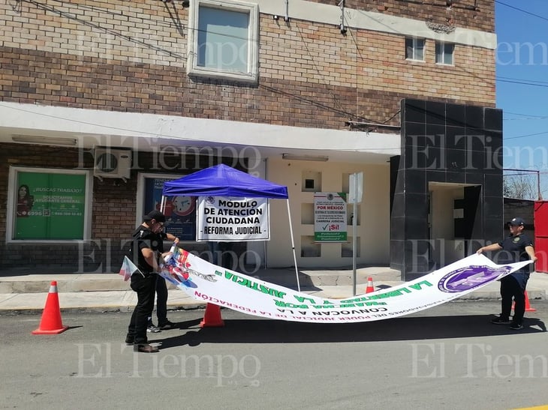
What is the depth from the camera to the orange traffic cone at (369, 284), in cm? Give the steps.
Opposite edges: (371, 276), (369, 293)
Real span parallel to the image plane ~ 33.7 cm
Span in the image = sqrt((371 - 369)**2 + (293 - 276)**2) = 17 px
Focal length ~ 470 px
Distance = focal length * real span / span in the image = 470 * 33.7 / 17 = 931.7 cm
